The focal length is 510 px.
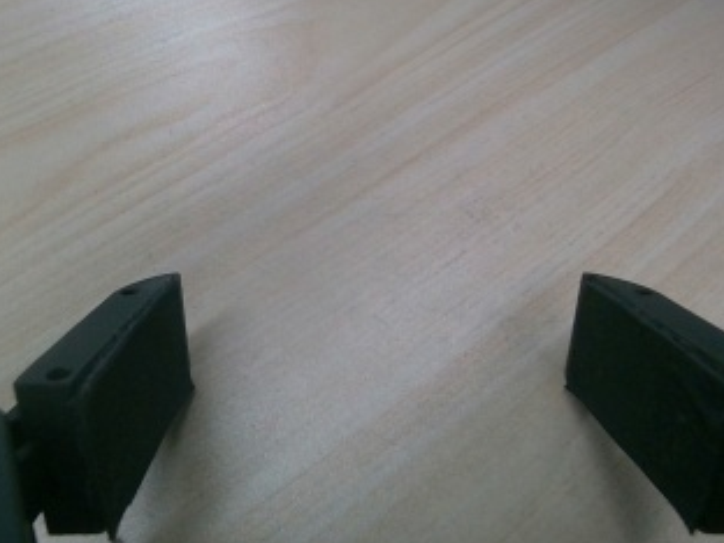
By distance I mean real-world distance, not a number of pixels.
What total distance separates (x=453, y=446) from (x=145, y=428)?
2.37 inches

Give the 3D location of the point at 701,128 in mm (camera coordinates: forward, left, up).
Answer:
(146, -95, 40)

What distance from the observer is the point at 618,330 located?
0.083 m

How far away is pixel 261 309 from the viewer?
114mm

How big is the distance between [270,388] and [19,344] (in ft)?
0.187

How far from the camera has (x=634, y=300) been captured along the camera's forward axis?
8.2cm

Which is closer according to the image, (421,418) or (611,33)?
(421,418)

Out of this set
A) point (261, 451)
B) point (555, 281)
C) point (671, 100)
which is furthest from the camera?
point (671, 100)

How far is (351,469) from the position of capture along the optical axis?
99 mm

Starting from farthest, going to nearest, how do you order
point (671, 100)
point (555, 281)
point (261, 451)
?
point (671, 100) > point (555, 281) > point (261, 451)

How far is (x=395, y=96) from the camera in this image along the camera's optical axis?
148 mm

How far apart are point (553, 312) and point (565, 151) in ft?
0.161

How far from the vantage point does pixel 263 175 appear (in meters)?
0.132

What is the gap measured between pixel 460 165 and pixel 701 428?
8.6 cm

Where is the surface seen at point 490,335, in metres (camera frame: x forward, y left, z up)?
(0.114, -0.028, -0.014)

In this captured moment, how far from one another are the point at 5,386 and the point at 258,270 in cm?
5.8

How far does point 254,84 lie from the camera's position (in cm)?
14.8

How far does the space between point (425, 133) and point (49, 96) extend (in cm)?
11.0

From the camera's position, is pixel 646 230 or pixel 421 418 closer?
pixel 421 418

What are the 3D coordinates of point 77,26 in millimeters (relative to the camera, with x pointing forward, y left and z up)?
(157, 92, 80)

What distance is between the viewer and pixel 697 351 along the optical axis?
70 mm

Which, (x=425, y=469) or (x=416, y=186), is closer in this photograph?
(x=425, y=469)

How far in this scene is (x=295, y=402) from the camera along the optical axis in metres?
0.104
